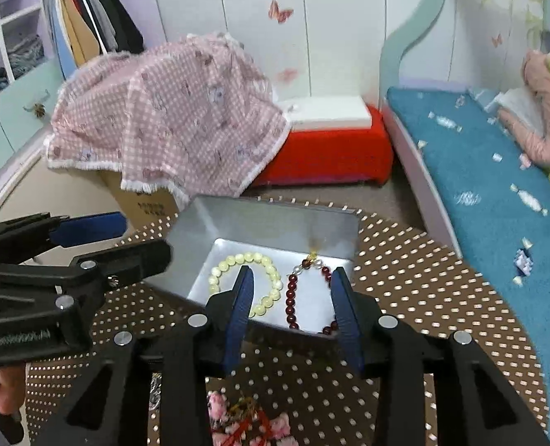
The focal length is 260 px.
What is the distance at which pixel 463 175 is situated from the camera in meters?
0.642

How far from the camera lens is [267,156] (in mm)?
1109

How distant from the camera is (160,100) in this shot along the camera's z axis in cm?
62.9

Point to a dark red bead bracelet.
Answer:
[291,304]

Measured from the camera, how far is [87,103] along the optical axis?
607 mm

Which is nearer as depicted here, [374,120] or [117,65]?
[117,65]

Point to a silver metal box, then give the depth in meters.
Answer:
(266, 222), 0.216 meters

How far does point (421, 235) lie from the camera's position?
0.748ft

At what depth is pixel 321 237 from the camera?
0.209 m

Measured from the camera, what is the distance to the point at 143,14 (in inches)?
33.16

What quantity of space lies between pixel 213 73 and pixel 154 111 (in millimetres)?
365

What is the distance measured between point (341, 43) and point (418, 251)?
1219 millimetres

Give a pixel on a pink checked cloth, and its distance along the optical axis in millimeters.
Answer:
[167,122], 670 millimeters

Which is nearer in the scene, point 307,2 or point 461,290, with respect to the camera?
point 461,290

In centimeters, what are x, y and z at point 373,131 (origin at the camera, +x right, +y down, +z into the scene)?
(43.2, -40.6, 102.0)

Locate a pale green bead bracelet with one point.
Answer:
[225,265]

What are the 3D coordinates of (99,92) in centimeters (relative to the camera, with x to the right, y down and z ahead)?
(-55.9, -39.3, 57.8)

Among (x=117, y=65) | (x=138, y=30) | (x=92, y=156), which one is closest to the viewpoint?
(x=92, y=156)

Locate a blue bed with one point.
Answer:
(518, 205)

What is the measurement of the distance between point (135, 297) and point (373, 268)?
241 mm

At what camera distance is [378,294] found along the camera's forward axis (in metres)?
0.199

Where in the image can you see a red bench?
[325,156]

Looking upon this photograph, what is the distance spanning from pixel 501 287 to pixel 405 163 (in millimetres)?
657
